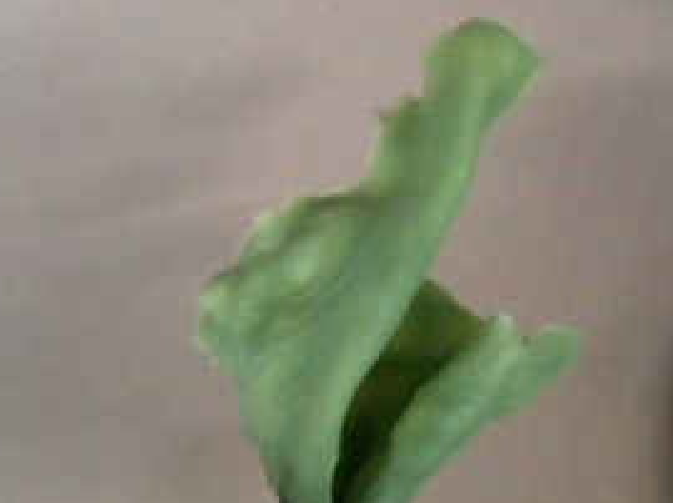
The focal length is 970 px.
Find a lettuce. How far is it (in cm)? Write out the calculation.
Position in the image: (362, 374)
Endpoints: (319, 194), (527, 402)
Size in the image = sqrt((527 - 319)**2 + (402 - 194)**2) = 294 px
Real size ~ 4.4 cm
Depth = focal length * real size / size in the image = 970 * 4.4 / 294 = 14.5 cm
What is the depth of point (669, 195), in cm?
27.3
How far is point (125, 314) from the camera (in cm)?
27.8
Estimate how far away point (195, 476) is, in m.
0.293
